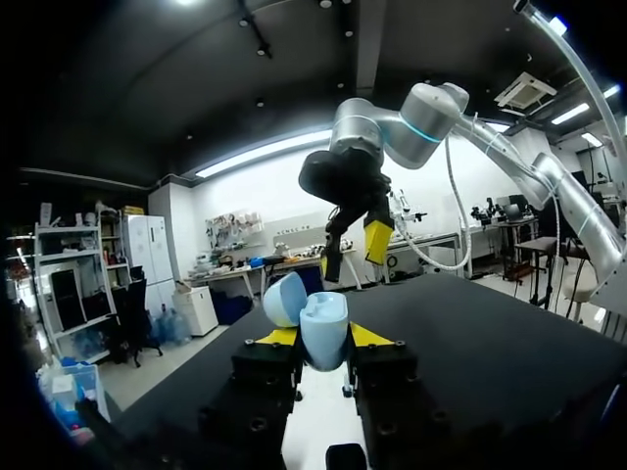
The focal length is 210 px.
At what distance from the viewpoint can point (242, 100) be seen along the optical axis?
2445 millimetres

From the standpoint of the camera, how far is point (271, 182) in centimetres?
322.7

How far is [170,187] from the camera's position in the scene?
284.8 cm

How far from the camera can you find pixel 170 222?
2.804 metres

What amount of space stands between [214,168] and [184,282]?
1.916 meters

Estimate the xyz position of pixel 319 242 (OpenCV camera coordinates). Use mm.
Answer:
(-119, -61, 3088)

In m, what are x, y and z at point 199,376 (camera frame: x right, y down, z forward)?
(-0.225, 0.228, 0.256)

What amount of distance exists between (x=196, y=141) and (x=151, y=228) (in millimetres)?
1753

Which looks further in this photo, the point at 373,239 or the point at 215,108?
the point at 215,108

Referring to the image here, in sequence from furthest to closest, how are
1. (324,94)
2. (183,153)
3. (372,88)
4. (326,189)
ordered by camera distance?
1. (183,153)
2. (324,94)
3. (372,88)
4. (326,189)

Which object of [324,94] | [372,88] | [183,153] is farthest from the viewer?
[183,153]

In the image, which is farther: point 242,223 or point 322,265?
point 242,223

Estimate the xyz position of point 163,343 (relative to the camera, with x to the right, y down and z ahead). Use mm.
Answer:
(-2234, 1314, 1903)

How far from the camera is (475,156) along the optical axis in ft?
9.058

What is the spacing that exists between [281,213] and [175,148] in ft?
8.796

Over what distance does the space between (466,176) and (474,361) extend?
11.938 ft

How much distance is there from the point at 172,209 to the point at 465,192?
503.3 centimetres

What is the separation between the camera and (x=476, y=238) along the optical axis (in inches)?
111.02

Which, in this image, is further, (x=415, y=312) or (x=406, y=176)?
(x=406, y=176)

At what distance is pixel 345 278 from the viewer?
3059 millimetres

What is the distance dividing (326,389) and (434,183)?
334.8cm

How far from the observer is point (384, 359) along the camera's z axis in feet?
0.221

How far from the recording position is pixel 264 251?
3205 mm
